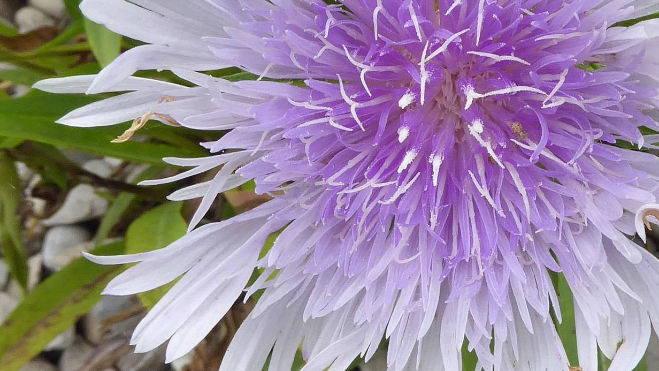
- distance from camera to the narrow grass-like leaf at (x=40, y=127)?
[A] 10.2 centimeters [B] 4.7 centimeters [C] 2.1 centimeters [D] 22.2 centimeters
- A
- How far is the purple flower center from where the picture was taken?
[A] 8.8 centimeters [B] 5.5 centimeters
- A
